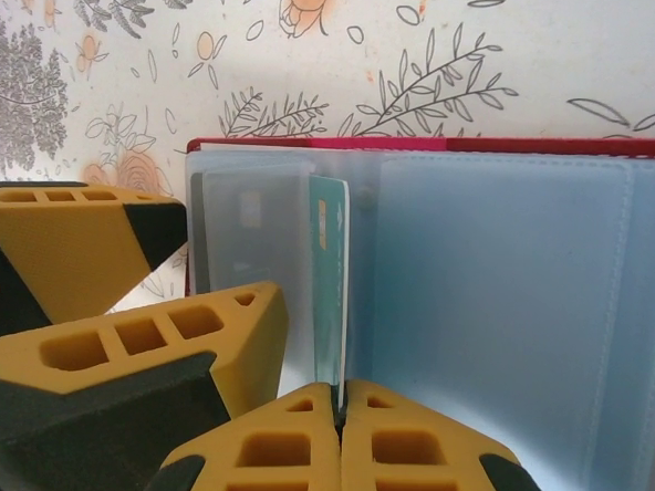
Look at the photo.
how far away is point (468, 230) from point (147, 97)
In millimeters, please. Answer in JSON.
Answer: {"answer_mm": 148}
Given 50 millimeters, is point (397, 60) nearer the camera than that? Answer in JSON.
Answer: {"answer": false}
From the camera's point of view, is point (468, 230) or point (215, 263) farther away? Answer in JSON.
Answer: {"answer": "point (215, 263)"}
What's the distance to point (59, 405) from the camera position? In millimeters, please. Answer in JSON.
Answer: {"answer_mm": 68}
Nearer to camera: point (65, 343), or point (147, 97)? Answer in JSON.
Answer: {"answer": "point (65, 343)"}
Compute the depth of point (292, 437) in camera coordinates. In millimeters, please. Answer in JSON.
Answer: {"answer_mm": 71}
